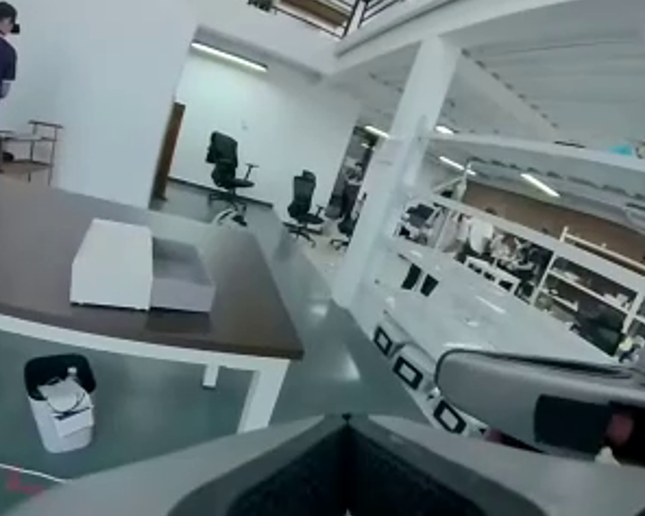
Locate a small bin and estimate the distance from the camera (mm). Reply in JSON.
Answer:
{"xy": [59, 406], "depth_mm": 819}

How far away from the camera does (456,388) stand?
0.461 feet

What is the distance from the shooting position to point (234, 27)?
398.5cm

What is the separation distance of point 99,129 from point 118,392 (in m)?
2.532

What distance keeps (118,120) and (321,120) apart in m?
3.999

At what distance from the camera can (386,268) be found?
9.368 feet

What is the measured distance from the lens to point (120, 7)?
7.576ft

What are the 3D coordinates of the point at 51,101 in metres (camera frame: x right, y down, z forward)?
(-2.477, -1.420, 2.355)

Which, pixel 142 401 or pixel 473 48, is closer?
pixel 142 401

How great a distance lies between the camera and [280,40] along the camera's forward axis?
4.240 meters

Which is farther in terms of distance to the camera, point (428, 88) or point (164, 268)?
point (428, 88)

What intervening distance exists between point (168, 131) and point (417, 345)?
425.2 cm

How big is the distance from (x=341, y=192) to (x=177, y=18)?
4.454m

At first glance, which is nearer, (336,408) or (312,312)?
(336,408)

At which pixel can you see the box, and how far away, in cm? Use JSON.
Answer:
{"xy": [136, 266], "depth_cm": 58.1}

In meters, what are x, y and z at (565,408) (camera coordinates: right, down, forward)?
(0.097, 0.061, 0.106)

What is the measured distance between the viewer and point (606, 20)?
3.993 feet

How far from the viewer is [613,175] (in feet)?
3.974

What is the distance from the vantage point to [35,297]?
1.605 feet
